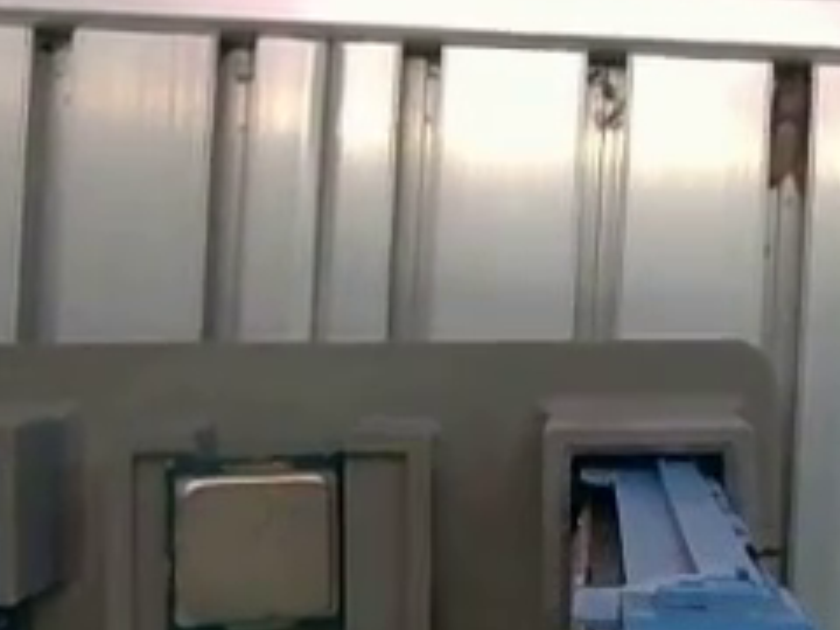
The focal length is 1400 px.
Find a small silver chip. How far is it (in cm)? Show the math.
Pixel: (253, 526)
Opposite edges: (173, 547), (337, 547)
Size in the image = 337 - 173 = 164 px
Physical size ~ 3.2 cm
Depth = focal length * physical size / size in the image = 1400 * 3.2 / 164 = 27.3 cm
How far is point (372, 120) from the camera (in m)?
0.300
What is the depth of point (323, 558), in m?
0.281
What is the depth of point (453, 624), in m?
0.286
